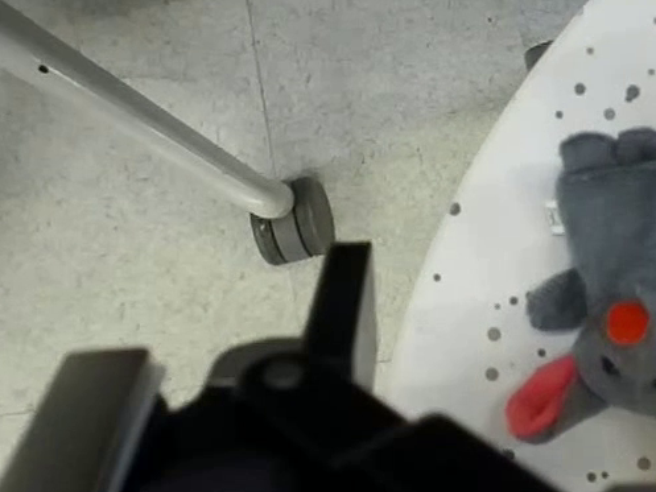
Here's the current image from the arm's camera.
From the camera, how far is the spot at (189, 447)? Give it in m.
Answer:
about 0.115 m
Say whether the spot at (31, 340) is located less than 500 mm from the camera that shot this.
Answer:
no
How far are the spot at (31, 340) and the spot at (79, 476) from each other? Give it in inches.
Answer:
about 30.7 in
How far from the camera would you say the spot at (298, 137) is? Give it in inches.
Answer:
about 31.1 in
